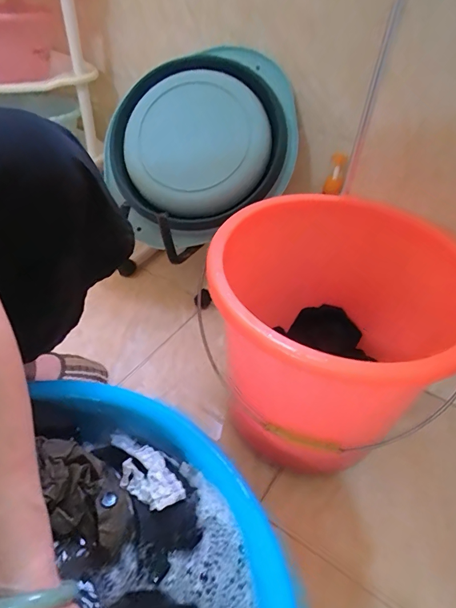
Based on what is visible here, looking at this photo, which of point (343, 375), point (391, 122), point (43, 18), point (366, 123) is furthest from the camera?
point (43, 18)

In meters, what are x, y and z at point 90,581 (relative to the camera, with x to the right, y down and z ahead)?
(-0.122, 0.246, 0.354)

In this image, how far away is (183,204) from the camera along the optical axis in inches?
29.14

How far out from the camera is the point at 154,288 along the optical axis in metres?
0.878

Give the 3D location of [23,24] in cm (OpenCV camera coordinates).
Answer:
(-48.8, -66.8, 95.5)

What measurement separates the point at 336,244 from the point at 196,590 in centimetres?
47.4

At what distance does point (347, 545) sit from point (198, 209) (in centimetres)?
57.5

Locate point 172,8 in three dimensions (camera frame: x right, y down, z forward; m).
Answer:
(-0.115, -0.614, 0.833)

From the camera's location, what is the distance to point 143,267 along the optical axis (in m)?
0.912

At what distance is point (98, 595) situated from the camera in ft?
1.147

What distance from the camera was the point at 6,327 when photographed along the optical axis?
0.303m

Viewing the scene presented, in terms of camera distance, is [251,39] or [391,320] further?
[251,39]

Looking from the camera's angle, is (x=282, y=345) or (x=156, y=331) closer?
(x=282, y=345)

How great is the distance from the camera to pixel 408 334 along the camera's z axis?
58.7 cm

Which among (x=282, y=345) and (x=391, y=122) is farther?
(x=391, y=122)

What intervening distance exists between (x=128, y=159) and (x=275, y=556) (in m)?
0.688

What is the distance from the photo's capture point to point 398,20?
0.455 metres

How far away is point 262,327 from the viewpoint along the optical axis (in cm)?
37.8

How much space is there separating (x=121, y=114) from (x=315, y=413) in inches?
26.03

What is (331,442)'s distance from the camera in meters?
0.455

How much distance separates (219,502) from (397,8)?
574mm

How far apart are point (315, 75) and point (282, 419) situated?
635mm

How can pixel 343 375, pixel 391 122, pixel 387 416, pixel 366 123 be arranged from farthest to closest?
pixel 366 123, pixel 391 122, pixel 387 416, pixel 343 375
